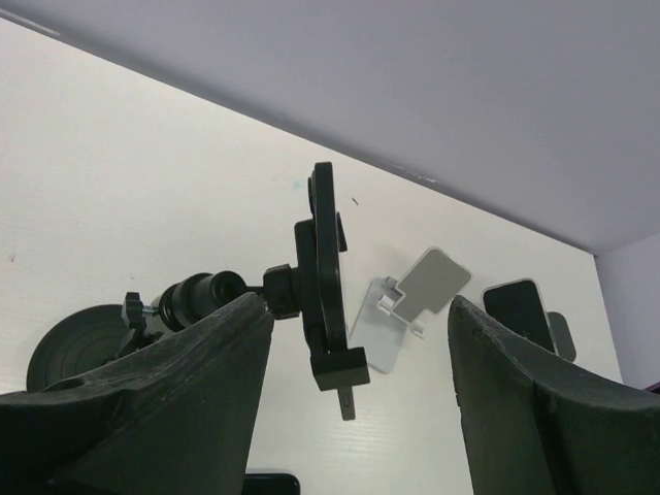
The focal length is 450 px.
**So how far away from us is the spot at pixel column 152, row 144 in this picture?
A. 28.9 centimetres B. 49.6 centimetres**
B. 49.6 centimetres

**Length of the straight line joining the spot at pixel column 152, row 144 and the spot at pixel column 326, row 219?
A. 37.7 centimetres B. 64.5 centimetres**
A. 37.7 centimetres

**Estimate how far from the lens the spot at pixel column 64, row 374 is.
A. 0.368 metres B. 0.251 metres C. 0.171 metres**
A. 0.368 metres

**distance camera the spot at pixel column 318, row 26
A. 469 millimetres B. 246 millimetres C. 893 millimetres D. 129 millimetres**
A. 469 millimetres

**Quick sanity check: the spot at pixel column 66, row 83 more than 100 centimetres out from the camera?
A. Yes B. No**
B. No

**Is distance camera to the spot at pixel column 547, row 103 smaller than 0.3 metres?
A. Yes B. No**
B. No

